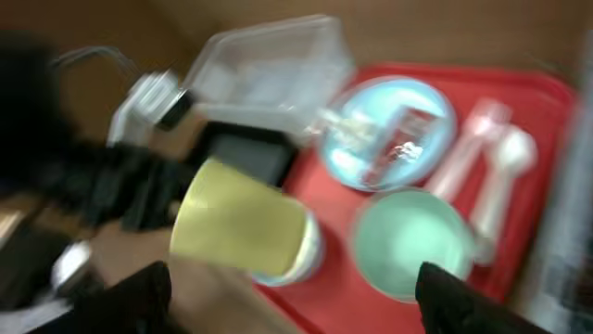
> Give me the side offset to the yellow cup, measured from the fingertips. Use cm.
3.9 cm to the left.
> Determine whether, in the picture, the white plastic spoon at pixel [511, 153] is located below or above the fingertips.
Above.
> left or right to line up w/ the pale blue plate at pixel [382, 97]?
Right.
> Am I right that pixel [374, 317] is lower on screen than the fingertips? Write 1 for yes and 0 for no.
1.
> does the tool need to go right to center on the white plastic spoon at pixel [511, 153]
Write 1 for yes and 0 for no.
1
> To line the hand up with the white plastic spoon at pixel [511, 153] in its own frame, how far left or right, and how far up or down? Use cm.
24.7 cm to the right, 5.7 cm down.
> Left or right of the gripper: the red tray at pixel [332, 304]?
Right.
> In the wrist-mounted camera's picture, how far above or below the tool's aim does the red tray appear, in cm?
24.6 cm down.
